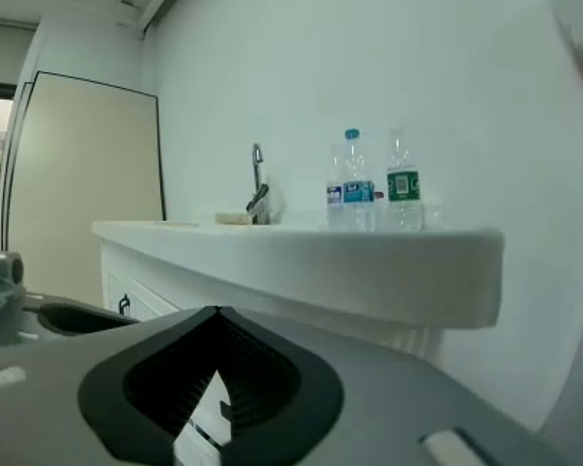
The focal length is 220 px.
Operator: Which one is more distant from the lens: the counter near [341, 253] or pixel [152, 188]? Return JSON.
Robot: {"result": "pixel [152, 188]"}
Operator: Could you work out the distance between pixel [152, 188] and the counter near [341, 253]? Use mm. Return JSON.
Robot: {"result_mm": 1445}
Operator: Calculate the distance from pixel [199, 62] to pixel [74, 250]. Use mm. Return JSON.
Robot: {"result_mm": 1317}
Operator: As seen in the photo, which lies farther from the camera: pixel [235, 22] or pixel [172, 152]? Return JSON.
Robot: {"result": "pixel [172, 152]"}
